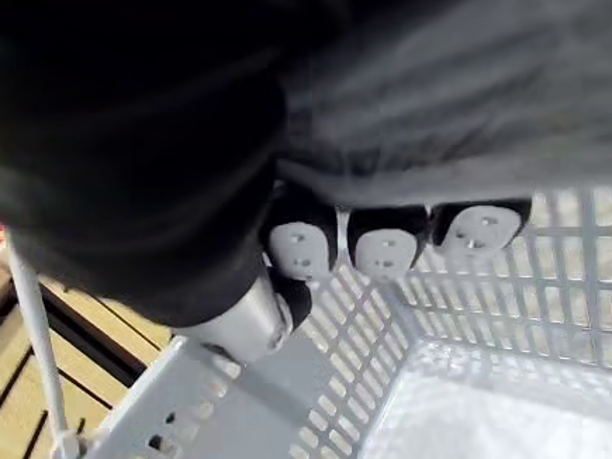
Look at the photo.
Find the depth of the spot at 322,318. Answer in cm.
Depth: 27.4 centimetres.
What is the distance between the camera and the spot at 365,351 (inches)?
That's 12.2 inches.
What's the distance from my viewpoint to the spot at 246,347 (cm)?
The depth is 10.3 centimetres.
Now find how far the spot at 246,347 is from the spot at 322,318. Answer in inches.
They're about 6.9 inches apart.
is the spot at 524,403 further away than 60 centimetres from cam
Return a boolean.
False
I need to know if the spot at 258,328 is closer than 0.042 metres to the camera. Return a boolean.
False
